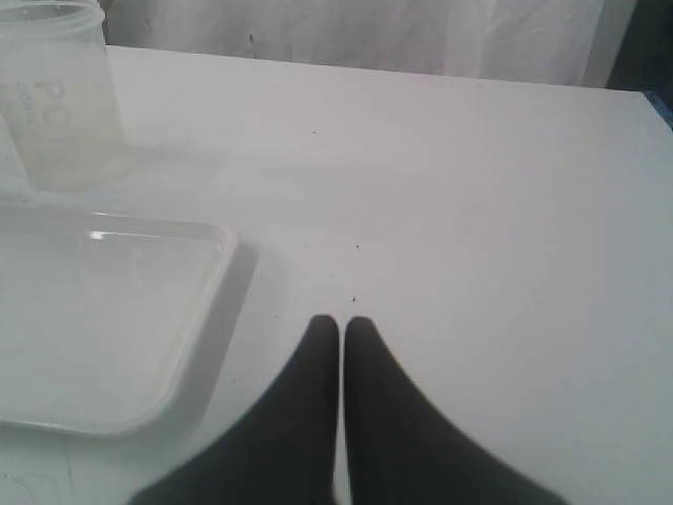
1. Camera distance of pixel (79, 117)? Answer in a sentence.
The distance between the lens and pixel (79, 117) is 17 in.
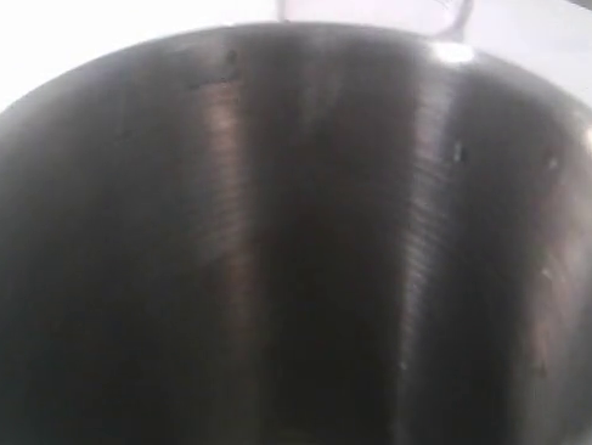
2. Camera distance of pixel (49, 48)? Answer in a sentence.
The distance between the lens and pixel (49, 48) is 21 in.
